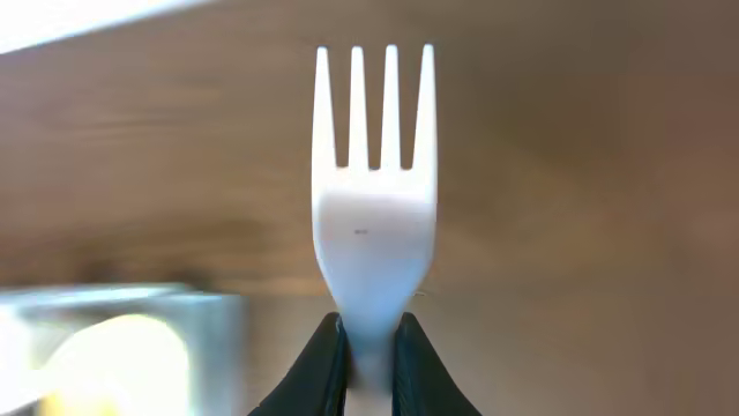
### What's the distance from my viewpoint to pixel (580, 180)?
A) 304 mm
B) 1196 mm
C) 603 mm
A)

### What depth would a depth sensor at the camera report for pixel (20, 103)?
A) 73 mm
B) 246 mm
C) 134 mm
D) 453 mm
D)

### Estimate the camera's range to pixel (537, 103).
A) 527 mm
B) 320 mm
B)

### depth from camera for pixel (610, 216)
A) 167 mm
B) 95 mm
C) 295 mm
C)

